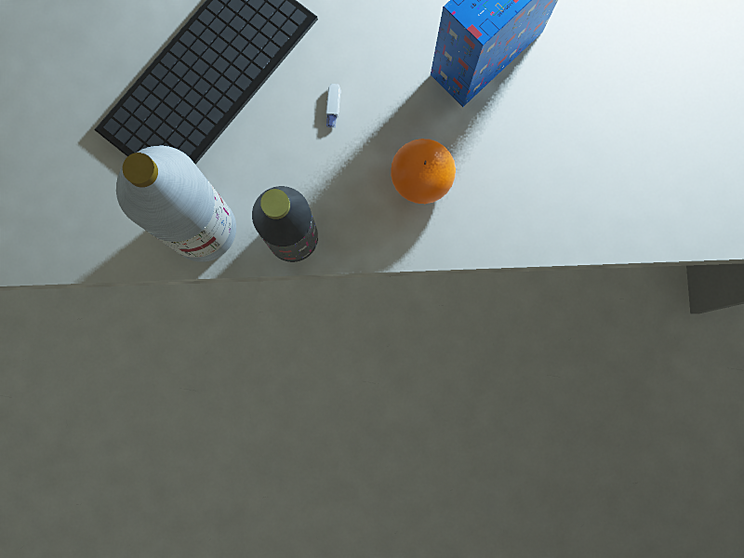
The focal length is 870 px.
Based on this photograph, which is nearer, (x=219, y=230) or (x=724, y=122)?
(x=219, y=230)

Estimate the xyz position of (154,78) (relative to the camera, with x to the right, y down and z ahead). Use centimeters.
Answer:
(-28.3, -26.1, 113.0)

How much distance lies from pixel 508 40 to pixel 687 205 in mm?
329

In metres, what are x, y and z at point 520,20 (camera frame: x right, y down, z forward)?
(0.169, -0.293, 0.984)

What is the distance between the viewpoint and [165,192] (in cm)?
85.0

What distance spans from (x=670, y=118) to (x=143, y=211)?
69.4 centimetres

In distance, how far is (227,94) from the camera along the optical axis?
112.7 cm

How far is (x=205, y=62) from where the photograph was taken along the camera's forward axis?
1.14 meters

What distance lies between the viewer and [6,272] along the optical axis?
1.11 metres

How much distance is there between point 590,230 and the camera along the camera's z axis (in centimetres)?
112.2

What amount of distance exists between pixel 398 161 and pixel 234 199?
0.22m

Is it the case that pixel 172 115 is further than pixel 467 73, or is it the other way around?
pixel 172 115

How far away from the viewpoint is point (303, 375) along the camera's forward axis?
1.89 m

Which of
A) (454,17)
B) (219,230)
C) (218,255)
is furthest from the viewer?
(218,255)

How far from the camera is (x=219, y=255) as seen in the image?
111.1 centimetres

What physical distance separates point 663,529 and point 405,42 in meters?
1.24

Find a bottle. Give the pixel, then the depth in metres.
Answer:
[285, 223], 0.945 metres

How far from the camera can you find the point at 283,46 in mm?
1139
